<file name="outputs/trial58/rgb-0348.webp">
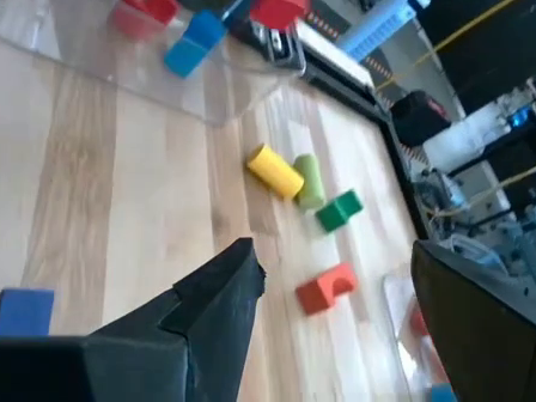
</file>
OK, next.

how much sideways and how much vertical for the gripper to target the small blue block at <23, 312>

To line the gripper up with the small blue block at <23, 312>, it should move 6.3 inches left and 3.1 inches down.

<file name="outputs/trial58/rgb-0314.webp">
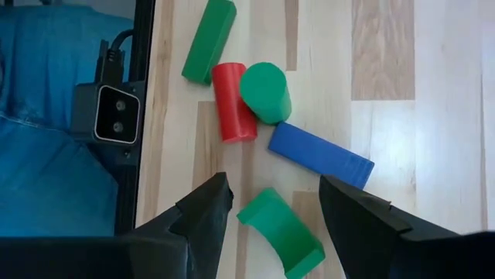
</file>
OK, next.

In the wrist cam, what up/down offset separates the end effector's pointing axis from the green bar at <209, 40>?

On the wrist cam picture, the green bar at <209, 40> is away from where the fingers aim, vertically, by 2.4 inches up.

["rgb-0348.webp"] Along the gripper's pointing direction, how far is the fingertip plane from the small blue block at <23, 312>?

Counting only the direction the gripper points, the small blue block at <23, 312> is ahead of the jaw tips by 2.8 inches.

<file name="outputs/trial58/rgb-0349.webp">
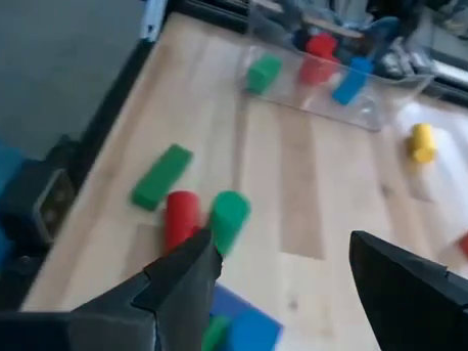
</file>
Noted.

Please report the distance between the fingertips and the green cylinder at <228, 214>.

The straight-line distance between the gripper tips and the green cylinder at <228, 214> is 5.6 inches.

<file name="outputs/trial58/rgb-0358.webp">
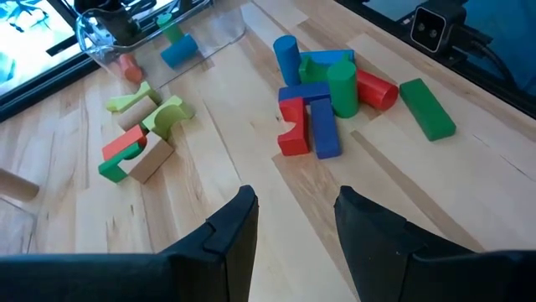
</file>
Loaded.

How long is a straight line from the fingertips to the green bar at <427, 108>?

Distance from the claw tips to the green bar at <427, 108> is estimated at 9.2 inches.

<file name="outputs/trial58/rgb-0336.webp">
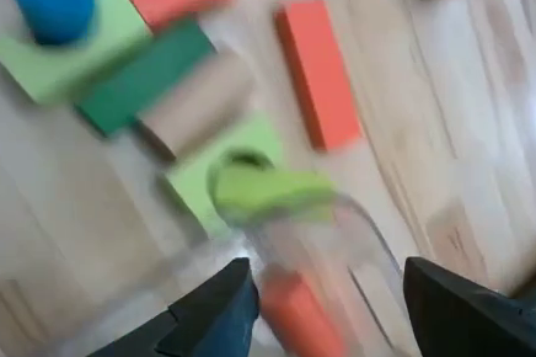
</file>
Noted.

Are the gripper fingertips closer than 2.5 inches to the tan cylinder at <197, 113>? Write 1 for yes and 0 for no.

0

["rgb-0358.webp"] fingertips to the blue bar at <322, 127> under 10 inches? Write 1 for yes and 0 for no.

1

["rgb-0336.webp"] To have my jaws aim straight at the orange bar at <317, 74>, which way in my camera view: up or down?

For pointing at the orange bar at <317, 74>, the required shift in the wrist image is up.

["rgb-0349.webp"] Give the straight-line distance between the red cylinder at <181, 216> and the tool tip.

The Euclidean distance from the gripper fingertips to the red cylinder at <181, 216> is 7.0 inches.

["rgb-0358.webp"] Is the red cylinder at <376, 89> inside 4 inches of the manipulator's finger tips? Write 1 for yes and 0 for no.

0

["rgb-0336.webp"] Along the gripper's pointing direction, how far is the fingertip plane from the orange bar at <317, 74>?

Looking down the gripper's axis, the fingertips are behind the orange bar at <317, 74> by 6.3 inches.

